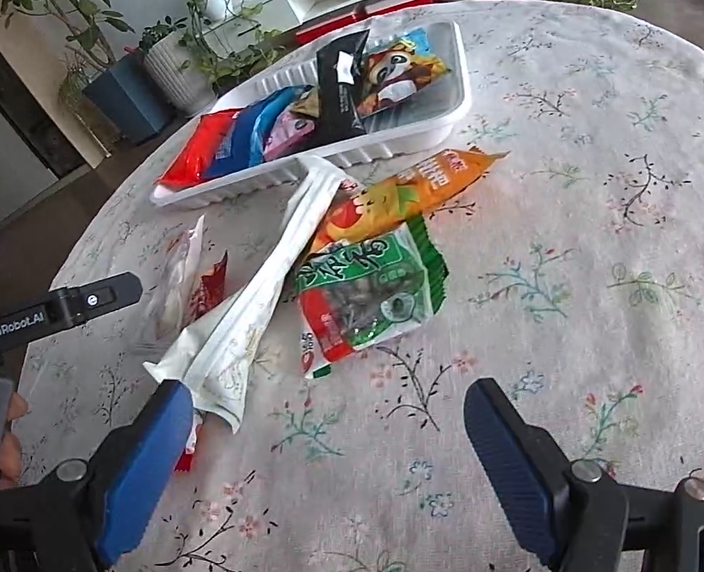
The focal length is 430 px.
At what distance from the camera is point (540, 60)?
11.53 inches

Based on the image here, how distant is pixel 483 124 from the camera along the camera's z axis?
0.27 meters

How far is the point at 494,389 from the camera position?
0.10 metres

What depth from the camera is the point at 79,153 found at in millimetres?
2570

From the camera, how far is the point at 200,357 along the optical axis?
181 millimetres

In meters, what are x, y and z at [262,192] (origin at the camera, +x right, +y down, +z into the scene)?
(-0.069, -0.072, 0.320)

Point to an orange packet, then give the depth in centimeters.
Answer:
[415,192], 20.8 centimeters

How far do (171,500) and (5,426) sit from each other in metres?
0.11

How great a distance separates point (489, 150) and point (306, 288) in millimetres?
144

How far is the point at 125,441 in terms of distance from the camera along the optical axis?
0.08 metres

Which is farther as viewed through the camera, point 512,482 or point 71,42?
point 71,42

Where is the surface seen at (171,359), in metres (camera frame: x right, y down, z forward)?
(-0.083, 0.035, 0.183)

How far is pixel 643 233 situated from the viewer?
16.7 centimetres

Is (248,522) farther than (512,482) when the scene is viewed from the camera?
Yes

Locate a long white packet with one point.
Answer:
(249, 304)

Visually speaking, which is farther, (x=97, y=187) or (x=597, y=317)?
(x=97, y=187)

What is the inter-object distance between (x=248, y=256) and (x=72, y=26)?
274.6cm

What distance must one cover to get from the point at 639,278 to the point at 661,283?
0.036 feet

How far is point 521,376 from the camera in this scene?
0.510 feet

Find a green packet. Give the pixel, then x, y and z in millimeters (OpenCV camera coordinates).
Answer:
(374, 290), at (10, 2, 198)
